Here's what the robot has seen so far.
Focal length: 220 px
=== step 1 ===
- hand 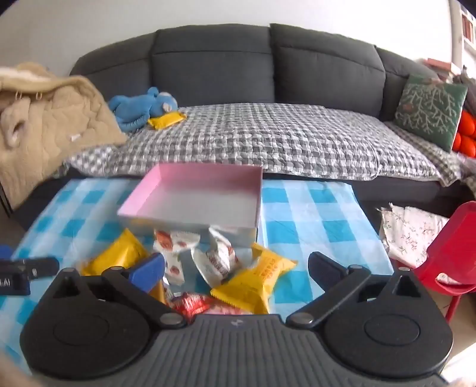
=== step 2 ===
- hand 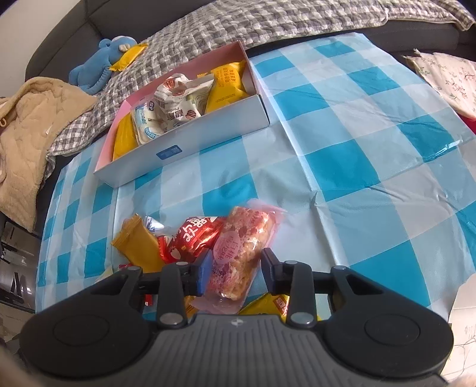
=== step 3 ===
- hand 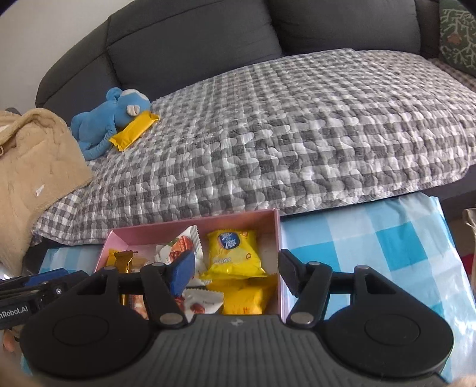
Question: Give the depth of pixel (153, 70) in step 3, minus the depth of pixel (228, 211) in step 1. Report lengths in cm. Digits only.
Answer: 17.9

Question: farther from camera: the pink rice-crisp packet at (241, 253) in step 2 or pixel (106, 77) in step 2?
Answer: pixel (106, 77) in step 2

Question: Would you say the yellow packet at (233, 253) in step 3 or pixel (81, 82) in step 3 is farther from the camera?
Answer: pixel (81, 82) in step 3

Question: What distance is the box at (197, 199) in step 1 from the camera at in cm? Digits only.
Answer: 44.0

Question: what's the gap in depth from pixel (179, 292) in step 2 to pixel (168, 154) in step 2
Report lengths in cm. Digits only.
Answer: 18.6

